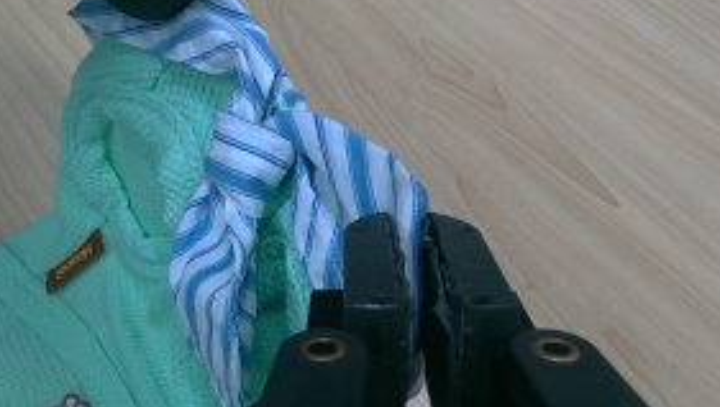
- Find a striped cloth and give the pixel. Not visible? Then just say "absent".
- (257, 162)
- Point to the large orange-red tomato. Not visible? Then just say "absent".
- absent
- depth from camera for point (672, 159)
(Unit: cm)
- About 27.4 centimeters
